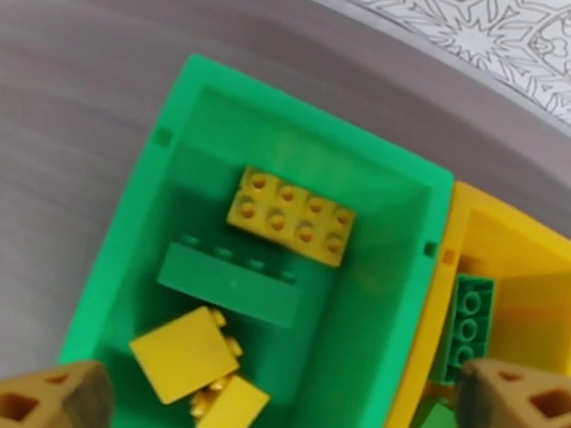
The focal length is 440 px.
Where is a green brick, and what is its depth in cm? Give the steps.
Location: (220, 278)
Opposite edges: (165, 257), (299, 304)
Apparent size = √((299 − 165)² + (304 − 257)²) = 142 px
Physical size ≈ 6.3 cm
Distance from the camera = focal length × physical size / apparent size = 440 × 6.3 / 142 = 19.5 cm
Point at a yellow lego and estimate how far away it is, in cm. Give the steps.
Location: (273, 209)
Opposite edges: (236, 193), (347, 240)
Apparent size = √((347 − 236)² + (240 − 193)²) = 121 px
Physical size ≈ 6.3 cm
Distance from the camera = focal length × physical size / apparent size = 440 × 6.3 / 121 = 22.9 cm
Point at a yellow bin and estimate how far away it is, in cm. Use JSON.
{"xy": [544, 274], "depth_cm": 22.4}
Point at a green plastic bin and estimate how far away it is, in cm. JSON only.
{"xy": [328, 368], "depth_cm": 19.3}
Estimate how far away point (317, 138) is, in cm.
17.1
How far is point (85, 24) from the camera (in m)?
0.228
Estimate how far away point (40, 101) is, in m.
0.213
